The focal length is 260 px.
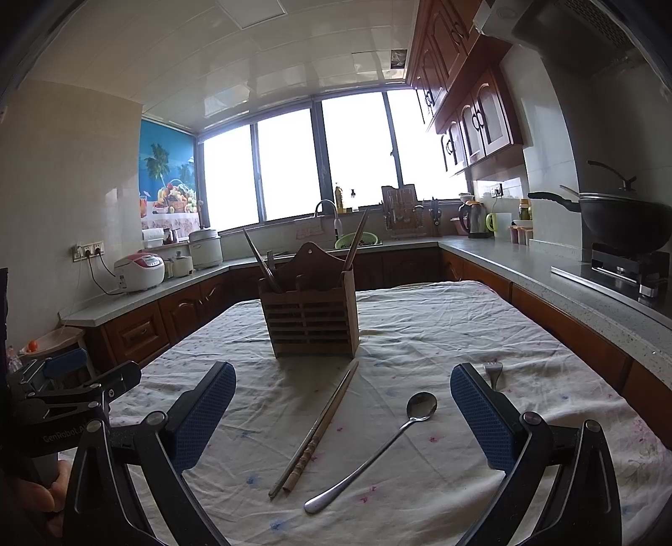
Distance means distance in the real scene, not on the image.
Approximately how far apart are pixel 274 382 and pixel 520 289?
0.610m

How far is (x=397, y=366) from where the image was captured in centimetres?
35.9

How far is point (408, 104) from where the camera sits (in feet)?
6.328

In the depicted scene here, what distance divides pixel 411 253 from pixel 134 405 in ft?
4.935

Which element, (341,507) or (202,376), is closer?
(341,507)

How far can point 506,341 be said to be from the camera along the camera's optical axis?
355 millimetres

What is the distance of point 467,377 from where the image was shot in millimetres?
88

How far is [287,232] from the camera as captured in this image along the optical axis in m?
2.184

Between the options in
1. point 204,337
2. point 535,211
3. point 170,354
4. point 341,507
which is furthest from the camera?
point 535,211

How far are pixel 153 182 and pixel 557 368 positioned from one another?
2.573 meters

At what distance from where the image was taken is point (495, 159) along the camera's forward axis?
44.12 inches

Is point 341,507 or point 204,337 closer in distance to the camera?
point 341,507

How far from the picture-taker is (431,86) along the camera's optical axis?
1286 mm

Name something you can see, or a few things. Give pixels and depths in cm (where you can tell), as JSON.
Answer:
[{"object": "fork", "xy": [494, 371], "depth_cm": 27.7}, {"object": "kettle", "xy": [472, 218], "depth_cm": 146.7}, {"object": "metal spoon", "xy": [421, 406], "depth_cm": 24.9}, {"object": "black wok", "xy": [620, 218]}, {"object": "slatted wooden utensil holder", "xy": [312, 313], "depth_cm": 40.0}]

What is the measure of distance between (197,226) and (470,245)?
245.5cm

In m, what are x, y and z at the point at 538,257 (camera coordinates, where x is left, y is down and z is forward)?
(-0.679, -0.106, 0.701)

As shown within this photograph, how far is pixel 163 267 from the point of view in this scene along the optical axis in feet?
4.166

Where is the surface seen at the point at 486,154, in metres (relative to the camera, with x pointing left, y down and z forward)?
(-0.762, -0.701, 1.073)
